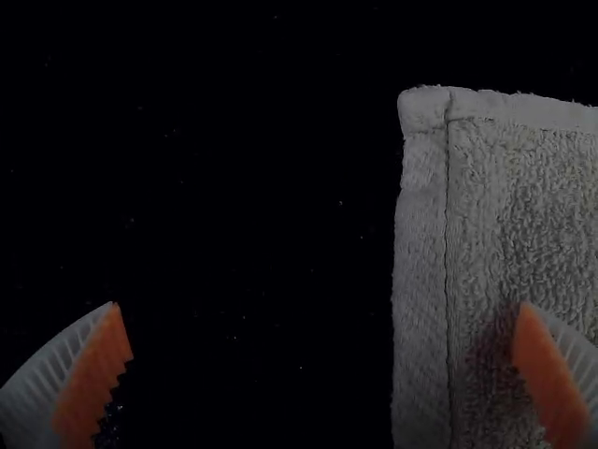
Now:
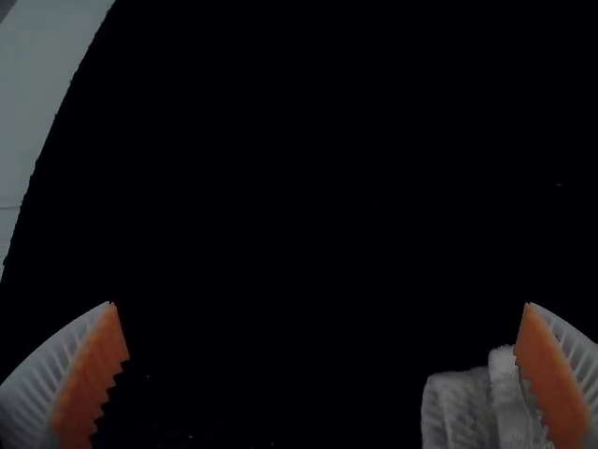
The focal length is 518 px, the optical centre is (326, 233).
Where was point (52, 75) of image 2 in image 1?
out of view
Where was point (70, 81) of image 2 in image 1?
out of view
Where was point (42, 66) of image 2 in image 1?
out of view
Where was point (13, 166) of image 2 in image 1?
out of view
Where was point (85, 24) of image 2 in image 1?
out of view
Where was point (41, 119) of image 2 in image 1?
out of view
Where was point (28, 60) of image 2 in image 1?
out of view
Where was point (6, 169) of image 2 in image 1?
out of view
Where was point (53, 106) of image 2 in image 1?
out of view
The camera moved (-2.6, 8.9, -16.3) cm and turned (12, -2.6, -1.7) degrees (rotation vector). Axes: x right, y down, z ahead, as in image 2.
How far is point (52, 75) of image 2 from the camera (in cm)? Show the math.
In image 1: out of view, so can't triangulate
Depth by eye ≈ 36.1 cm
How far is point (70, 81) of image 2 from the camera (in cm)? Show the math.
In image 1: out of view, so can't triangulate
Depth by eye ≈ 35.2 cm
